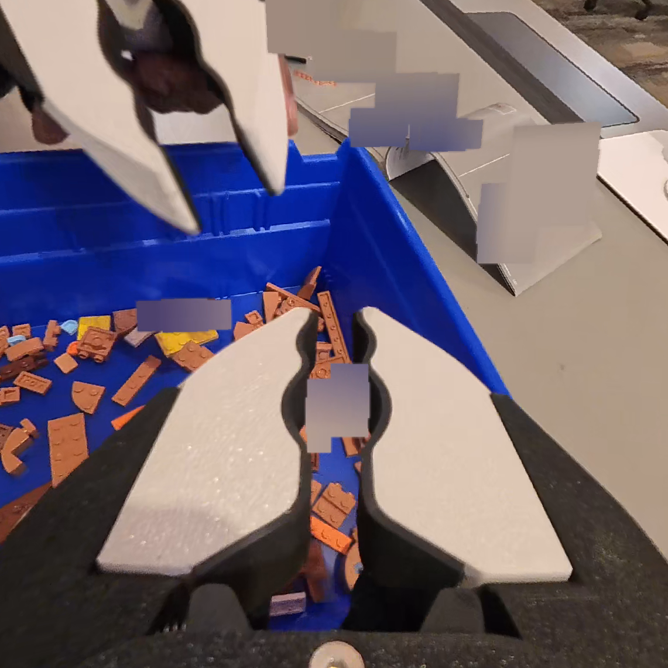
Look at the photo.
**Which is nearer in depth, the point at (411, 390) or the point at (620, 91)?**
the point at (411, 390)

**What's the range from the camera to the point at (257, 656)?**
~5.0 cm

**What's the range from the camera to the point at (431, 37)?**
~57.2 cm

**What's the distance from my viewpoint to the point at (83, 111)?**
~14.2 cm

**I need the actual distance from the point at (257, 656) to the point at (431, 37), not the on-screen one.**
~66.3 cm

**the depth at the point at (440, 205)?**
~39.5 cm

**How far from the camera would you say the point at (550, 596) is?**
~6.0 cm

